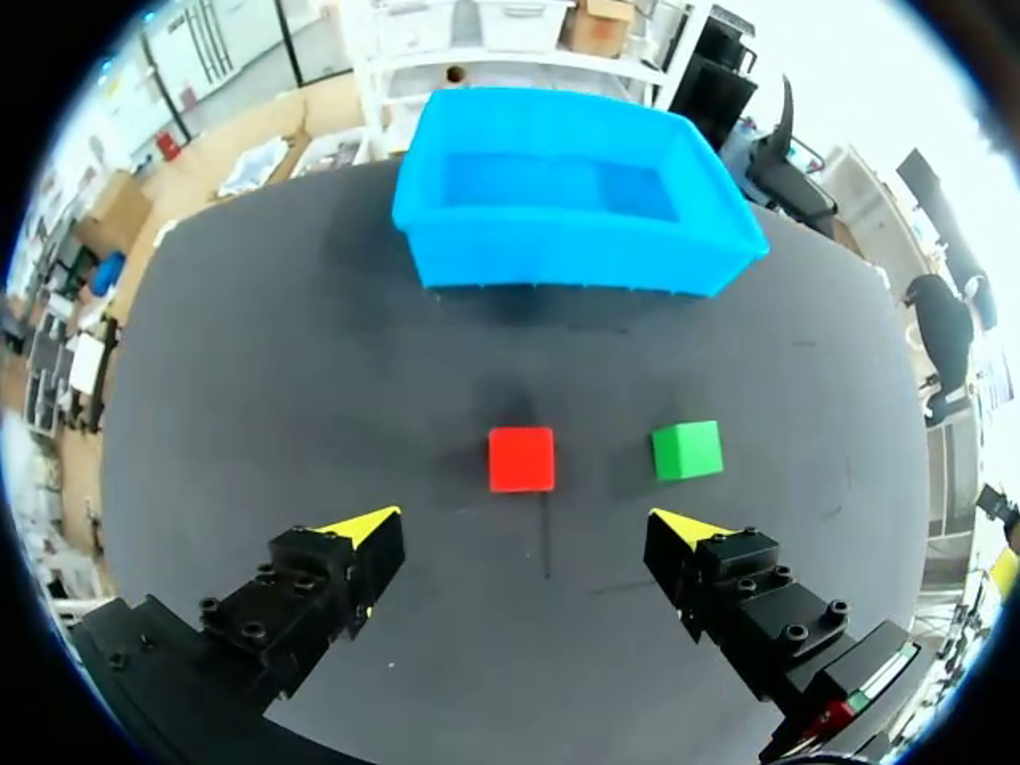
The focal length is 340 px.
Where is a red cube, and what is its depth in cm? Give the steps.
Pixel: (521, 459)
Endpoints: (521, 427), (521, 493)
Size in the image = 493 - 427 = 66 px
Real size: about 3.1 cm
Distance from the camera = focal length * real size / size in the image = 340 * 3.1 / 66 = 16.0 cm
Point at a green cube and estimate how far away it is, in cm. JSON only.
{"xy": [687, 451], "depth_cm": 16.6}
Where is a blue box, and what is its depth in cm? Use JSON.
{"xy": [566, 263], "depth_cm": 19.3}
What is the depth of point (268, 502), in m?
0.16
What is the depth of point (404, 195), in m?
0.15
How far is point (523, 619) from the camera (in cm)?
15.9
